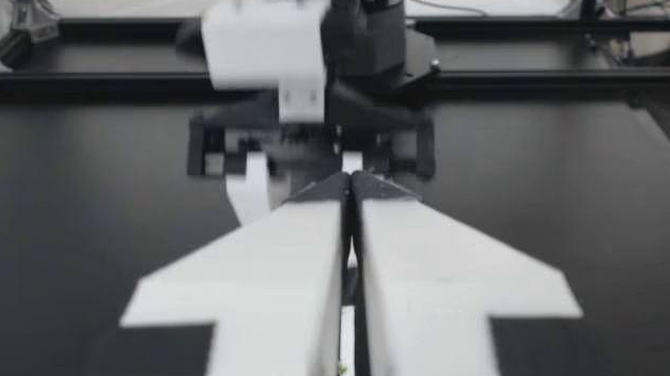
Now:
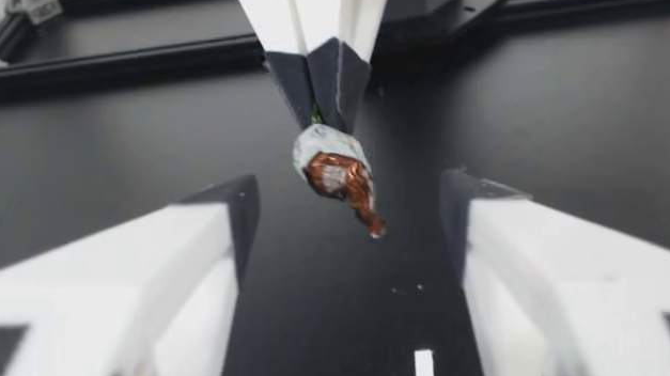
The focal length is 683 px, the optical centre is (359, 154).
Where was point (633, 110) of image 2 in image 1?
[523, 161]
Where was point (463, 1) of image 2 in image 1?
[404, 68]
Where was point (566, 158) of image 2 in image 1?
[470, 189]
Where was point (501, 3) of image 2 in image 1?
[435, 74]
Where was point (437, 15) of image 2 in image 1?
[383, 76]
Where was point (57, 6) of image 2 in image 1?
[55, 30]
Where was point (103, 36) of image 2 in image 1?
[96, 60]
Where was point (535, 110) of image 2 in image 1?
[451, 154]
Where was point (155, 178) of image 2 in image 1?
[140, 171]
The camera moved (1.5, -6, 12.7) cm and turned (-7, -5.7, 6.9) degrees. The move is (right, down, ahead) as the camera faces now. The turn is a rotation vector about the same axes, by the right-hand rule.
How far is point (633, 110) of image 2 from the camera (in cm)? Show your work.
Match in image 1: (523, 161)
Lens distortion: small
Without the rotation = (523, 161) rotated by (7, 5.7, -6.9) degrees = (593, 52)
Shift in y = 52 − 110 = -58 px
Pixels from centre = 52 − 154 = -102 px
Depth = (focal length × move down − pixels from centre × move ahead) ÷ shift = (683 × (-6) − (-102) × 12.7) ÷ (-58) = (-4098 − (-1295.4)) ÷ (-58) = -2802.6 ÷ (-58) = 48.3 cm
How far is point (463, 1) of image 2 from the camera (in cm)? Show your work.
Match in image 1: (404, 68)
Lens distortion: small
Without the rotation = (404, 68) rotated by (7, 5.7, -6.9) degrees = (459, -29)
Shift in y = -29 − 1 = -30 px
Pixels from centre = -29 − 154 = -183 px
Depth = (focal length × move down − pixels from centre × move ahead) ÷ shift = (683 × (-6) − (-183) × 12.7) ÷ (-30) = (-4098 − (-2324.1)) ÷ (-30) = -1773.9 ÷ (-30) = 59.1 cm
